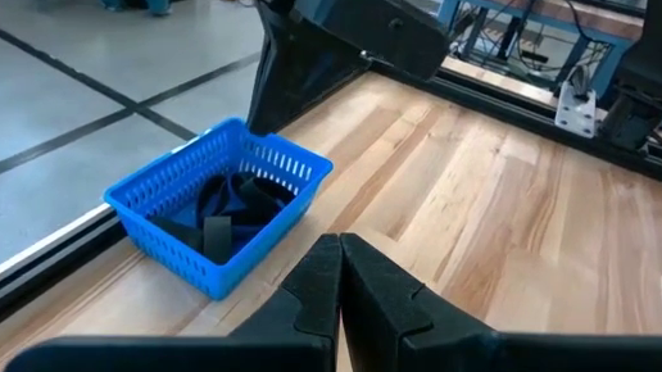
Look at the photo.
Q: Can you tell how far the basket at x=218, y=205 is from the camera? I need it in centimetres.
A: 35.8 cm
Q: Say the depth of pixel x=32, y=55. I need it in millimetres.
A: 2282 mm
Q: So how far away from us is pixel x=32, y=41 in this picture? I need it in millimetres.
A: 2405 mm
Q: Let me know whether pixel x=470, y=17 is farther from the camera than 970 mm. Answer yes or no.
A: yes
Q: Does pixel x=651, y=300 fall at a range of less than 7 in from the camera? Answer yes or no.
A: no
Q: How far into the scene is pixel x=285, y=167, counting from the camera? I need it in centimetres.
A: 38.1 cm
